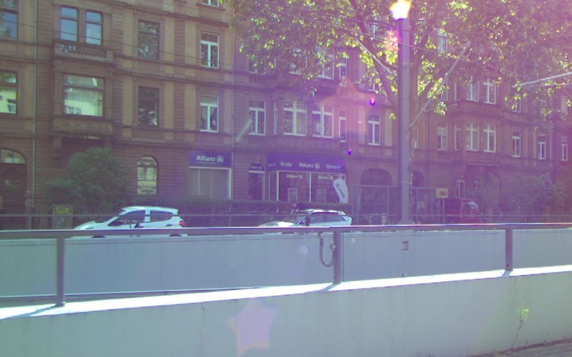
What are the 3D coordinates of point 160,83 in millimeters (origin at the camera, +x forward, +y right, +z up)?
(31716, -7163, 5284)

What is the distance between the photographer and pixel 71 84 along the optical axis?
2850cm

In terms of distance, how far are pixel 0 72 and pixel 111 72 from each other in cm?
613

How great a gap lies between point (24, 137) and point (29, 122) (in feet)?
2.64

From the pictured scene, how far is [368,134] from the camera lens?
39.0m

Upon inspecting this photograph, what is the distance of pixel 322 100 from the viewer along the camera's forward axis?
35227 millimetres

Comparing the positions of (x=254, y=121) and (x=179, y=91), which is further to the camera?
(x=254, y=121)

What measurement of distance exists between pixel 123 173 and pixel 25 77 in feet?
24.1

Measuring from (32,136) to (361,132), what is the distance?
2067cm

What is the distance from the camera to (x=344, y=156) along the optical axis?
121 feet

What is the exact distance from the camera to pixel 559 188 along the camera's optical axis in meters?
40.5

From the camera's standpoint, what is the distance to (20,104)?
2848 cm

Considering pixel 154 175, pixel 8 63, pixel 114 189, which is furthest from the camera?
pixel 154 175

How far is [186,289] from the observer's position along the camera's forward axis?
1153 centimetres

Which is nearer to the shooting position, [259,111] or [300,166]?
[300,166]

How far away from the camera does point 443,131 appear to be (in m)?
41.5

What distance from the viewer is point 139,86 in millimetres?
33896

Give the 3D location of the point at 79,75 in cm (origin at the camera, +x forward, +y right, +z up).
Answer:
(2881, -1064, 510)

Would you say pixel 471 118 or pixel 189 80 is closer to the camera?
pixel 189 80

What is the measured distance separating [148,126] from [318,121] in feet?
35.0

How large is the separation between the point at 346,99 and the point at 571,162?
749 inches

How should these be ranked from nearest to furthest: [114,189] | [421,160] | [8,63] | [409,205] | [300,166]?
[409,205] < [114,189] < [8,63] < [300,166] < [421,160]

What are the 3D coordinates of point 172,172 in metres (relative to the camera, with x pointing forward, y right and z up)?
(31.72, -6.56, 0.30)
